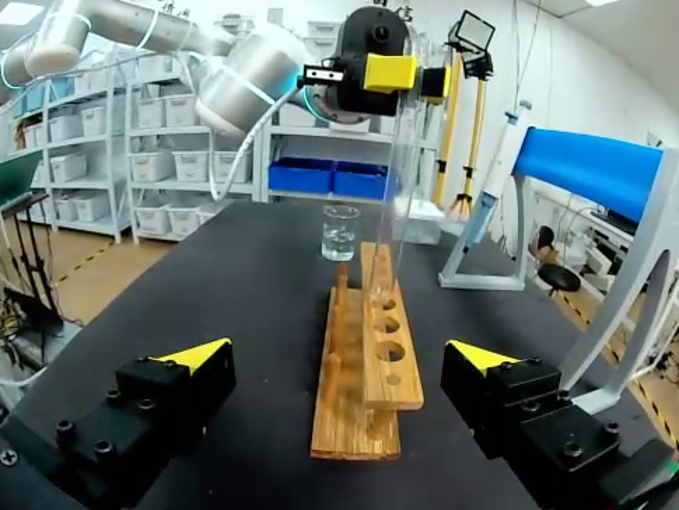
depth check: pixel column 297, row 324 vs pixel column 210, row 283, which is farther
pixel column 210, row 283
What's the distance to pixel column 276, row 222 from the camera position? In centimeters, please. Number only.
67.2
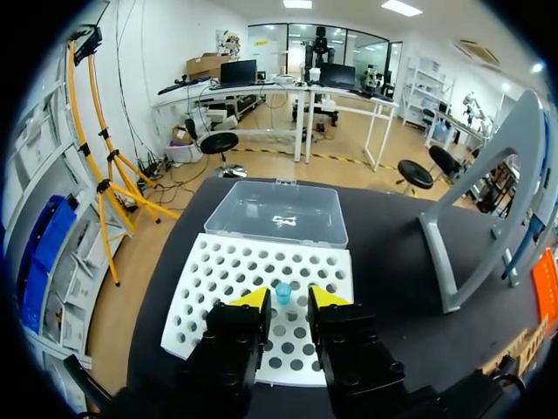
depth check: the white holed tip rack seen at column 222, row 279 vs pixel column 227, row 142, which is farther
pixel column 227, row 142
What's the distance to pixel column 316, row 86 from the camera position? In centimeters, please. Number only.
123.5
